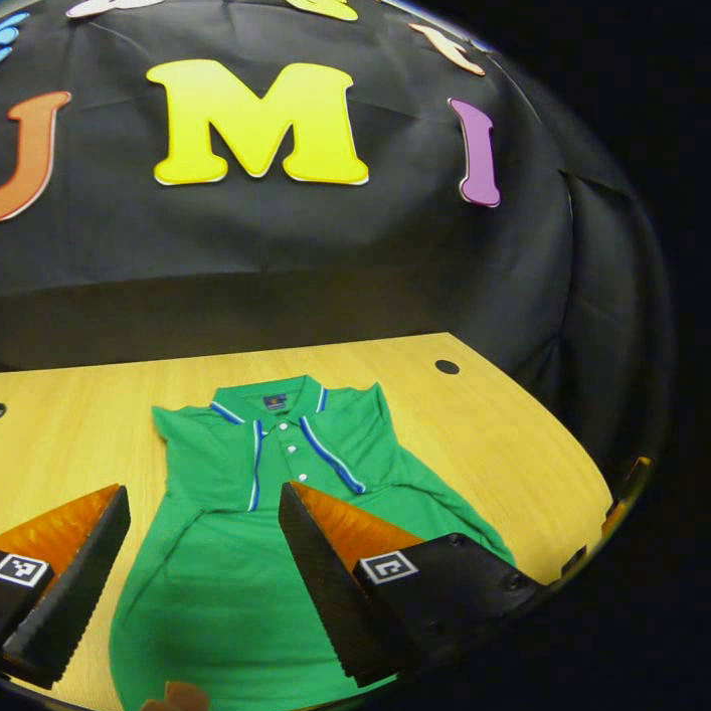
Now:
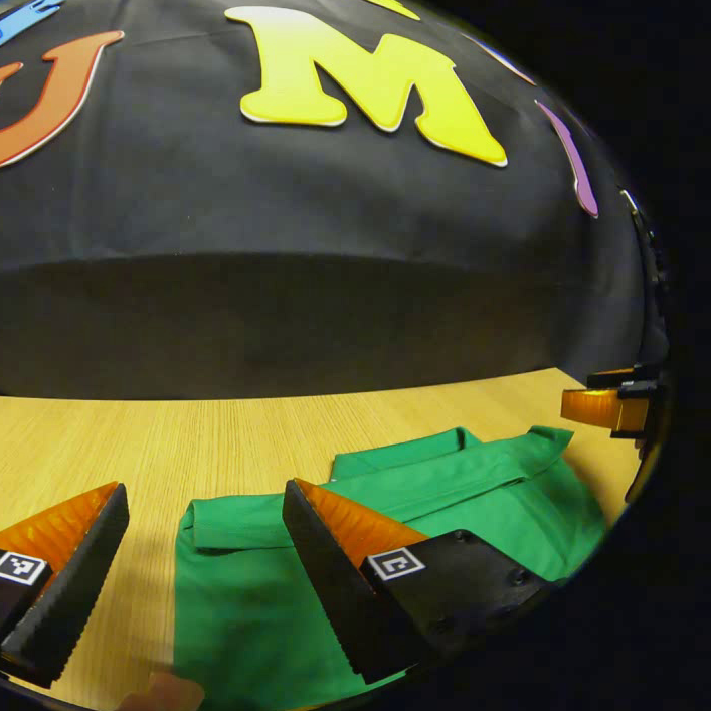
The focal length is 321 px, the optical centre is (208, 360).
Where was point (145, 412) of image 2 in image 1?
[114, 368]
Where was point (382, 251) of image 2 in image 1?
[245, 265]
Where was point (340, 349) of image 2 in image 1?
[226, 324]
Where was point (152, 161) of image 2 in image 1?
[102, 221]
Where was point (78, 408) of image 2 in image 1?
[73, 370]
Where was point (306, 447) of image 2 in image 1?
[202, 381]
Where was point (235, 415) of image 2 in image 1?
[166, 366]
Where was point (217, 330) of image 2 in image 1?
[150, 318]
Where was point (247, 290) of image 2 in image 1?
[164, 295]
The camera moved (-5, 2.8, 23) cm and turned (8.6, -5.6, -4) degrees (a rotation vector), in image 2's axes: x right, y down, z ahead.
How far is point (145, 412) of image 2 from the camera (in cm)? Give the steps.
In image 1: (114, 368)
Lens distortion: too large to triangulate
Estimated depth: about 32.9 cm
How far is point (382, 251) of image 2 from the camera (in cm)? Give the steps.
In image 1: (245, 265)
Lens distortion: too large to triangulate
Estimated depth: about 25.6 cm
